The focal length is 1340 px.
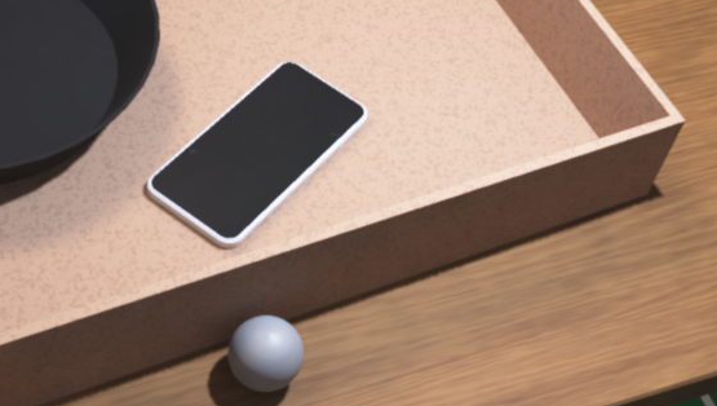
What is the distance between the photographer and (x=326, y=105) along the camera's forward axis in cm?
88.9

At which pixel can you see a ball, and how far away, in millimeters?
[265, 353], 733 millimeters

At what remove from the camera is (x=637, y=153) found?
0.84 metres

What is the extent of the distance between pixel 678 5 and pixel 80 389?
54.2 cm

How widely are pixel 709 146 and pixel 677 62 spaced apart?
7.9 centimetres

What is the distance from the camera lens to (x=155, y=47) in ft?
2.78

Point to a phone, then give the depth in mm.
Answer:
(256, 154), 855 mm

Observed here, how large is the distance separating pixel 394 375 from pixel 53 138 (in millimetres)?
264

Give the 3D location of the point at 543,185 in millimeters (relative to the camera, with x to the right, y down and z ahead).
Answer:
(112, -11, 816)

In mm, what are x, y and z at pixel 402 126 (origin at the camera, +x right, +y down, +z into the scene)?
(29, -51, 898)

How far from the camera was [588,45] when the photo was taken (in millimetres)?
897

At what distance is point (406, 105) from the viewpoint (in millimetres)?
910

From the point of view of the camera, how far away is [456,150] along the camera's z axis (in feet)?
2.93

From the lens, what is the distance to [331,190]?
0.86 meters

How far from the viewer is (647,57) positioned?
97.6 cm
